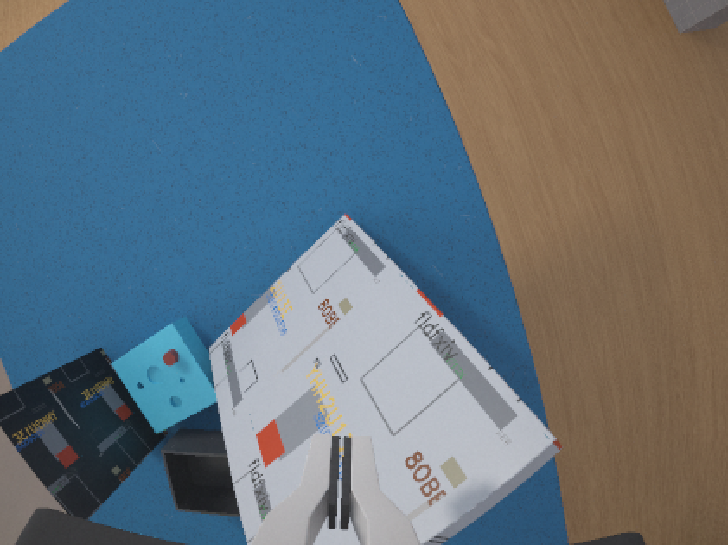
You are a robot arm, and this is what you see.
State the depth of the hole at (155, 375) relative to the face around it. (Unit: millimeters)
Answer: Around 4 millimetres.
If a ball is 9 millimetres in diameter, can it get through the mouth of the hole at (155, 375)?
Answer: Yes.
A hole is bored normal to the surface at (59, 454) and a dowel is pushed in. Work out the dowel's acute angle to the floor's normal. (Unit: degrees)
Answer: Around 90°.
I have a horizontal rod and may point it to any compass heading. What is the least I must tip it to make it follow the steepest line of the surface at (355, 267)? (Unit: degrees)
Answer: Around 57°.
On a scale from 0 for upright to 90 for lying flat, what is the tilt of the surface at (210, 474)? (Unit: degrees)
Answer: Around 90°.
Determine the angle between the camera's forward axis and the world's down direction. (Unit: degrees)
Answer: Around 6°.
